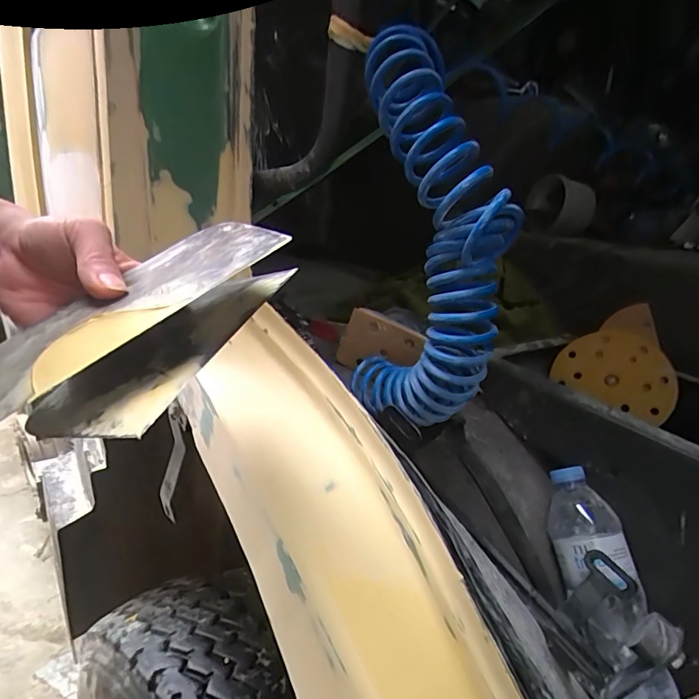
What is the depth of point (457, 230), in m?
0.350
